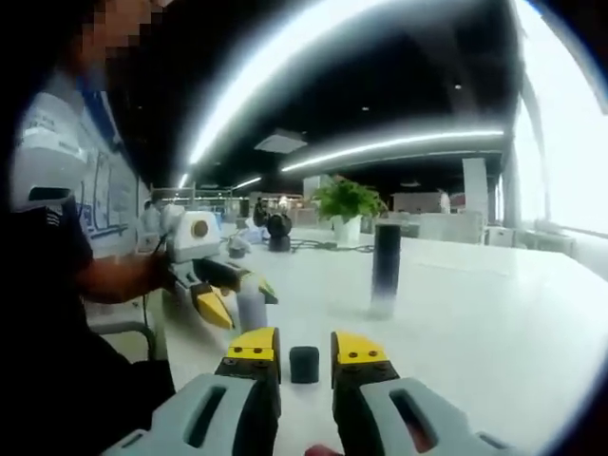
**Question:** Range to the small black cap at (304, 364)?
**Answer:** 0.135 m

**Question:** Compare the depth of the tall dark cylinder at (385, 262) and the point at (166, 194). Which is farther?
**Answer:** The point at (166, 194)

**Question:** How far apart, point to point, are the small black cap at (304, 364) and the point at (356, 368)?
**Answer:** 0.087 m

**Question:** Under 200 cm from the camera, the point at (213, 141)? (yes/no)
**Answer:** No

